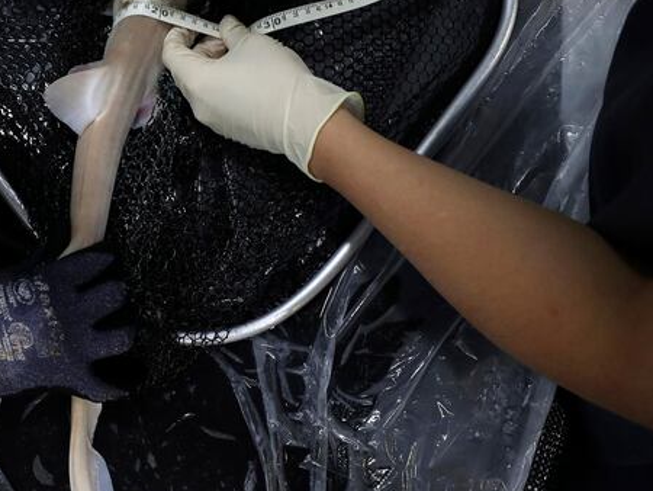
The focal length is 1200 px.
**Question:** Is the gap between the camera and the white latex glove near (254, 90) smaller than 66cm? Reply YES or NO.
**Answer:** NO

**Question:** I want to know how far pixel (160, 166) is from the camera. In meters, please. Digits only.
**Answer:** 1.013

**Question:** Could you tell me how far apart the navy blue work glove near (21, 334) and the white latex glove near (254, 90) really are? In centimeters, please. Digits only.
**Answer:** 27.0

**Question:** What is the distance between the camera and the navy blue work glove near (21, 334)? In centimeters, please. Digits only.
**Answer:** 95.7

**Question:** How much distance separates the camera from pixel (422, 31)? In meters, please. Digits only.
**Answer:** 1.050

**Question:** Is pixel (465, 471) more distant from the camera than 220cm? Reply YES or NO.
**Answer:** NO

